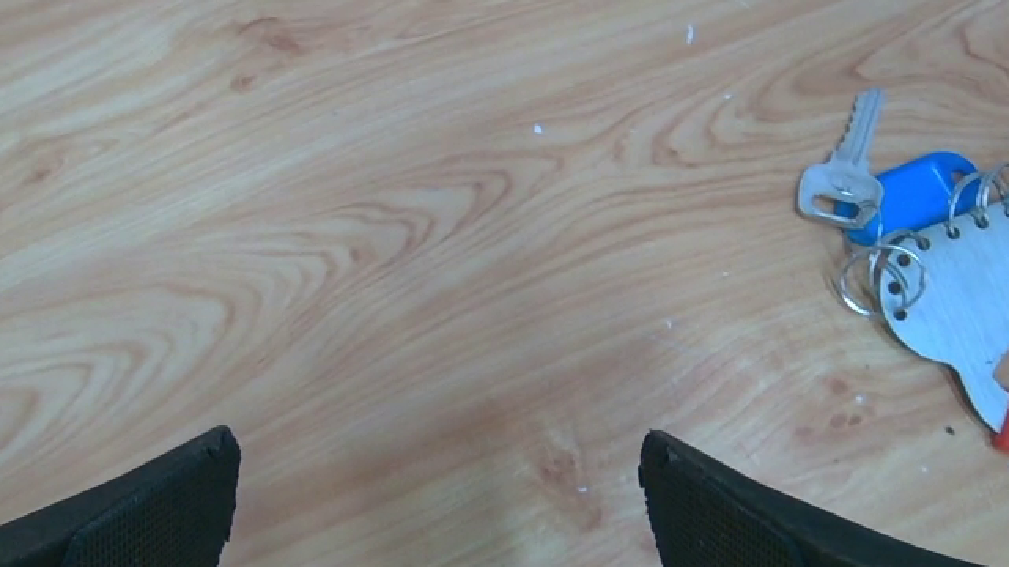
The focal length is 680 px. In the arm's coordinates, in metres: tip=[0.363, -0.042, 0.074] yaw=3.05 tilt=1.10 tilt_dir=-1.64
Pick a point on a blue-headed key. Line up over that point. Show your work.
Blue-headed key: at (921, 180)
Spot straight below the gripper: (446, 464)
Error right in the picture ≈ 0.153 m
Error up in the picture ≈ 0.093 m
Picture right, in the arm's axes = (cos(yaw), sin(yaw)) = (cos(3.05), sin(3.05)) = (-0.996, 0.091)
Picture up, in the arm's axes = (-sin(yaw), cos(yaw)) = (-0.091, -0.996)
Move = error right * picture right + error up * picture up = 0.153 * (-0.996, 0.091) + 0.093 * (-0.091, -0.996) = (-0.161, -0.079) m
New position = tip + move = (0.363, -0.042) + (-0.161, -0.079) = (0.202, -0.121) m
Distance to move = sqrt((-0.161)^2 + (-0.079)^2) = 0.179 m
Lined up before moving (within 0.02 m)? 0.179 >= 0.02, so no
